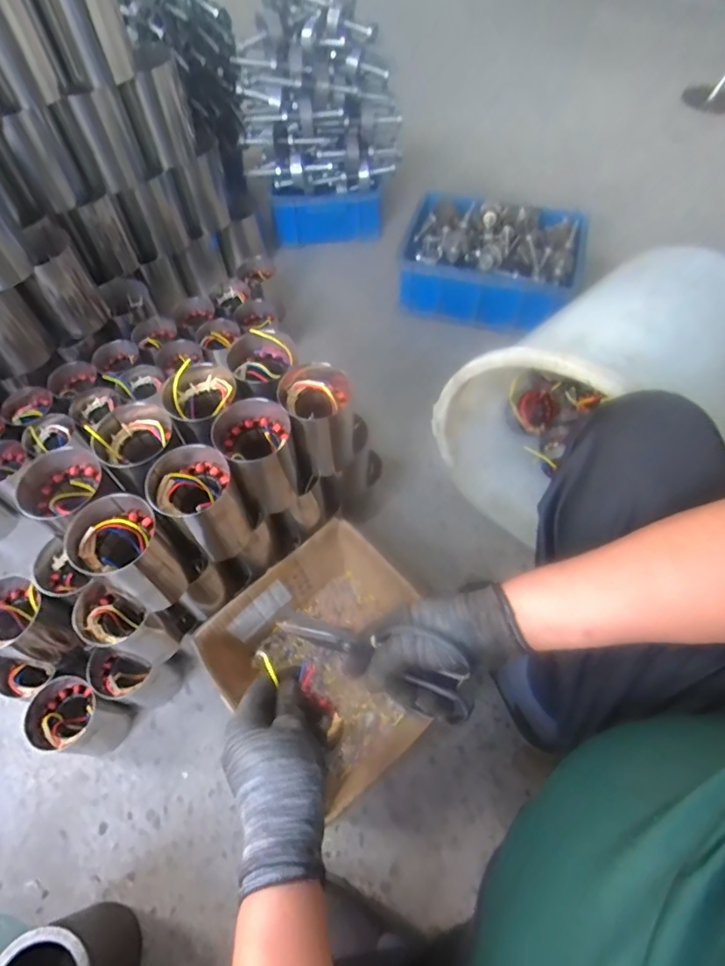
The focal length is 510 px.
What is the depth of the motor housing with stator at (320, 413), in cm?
69.6
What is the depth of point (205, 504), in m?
0.589
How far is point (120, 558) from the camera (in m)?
0.545
